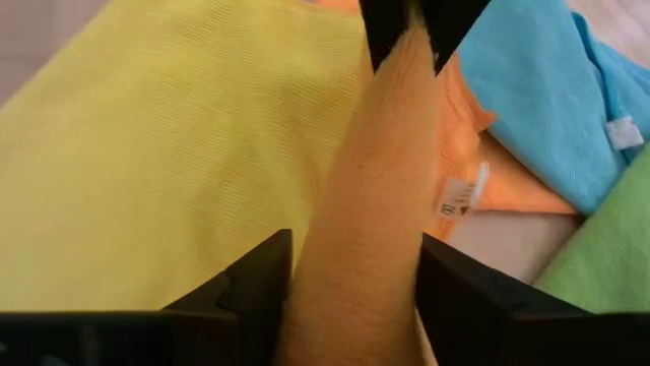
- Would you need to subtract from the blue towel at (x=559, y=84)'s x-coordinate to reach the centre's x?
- Yes
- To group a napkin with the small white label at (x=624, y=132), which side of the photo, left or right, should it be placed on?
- Right
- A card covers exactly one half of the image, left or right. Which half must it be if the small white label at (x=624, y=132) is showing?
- Left
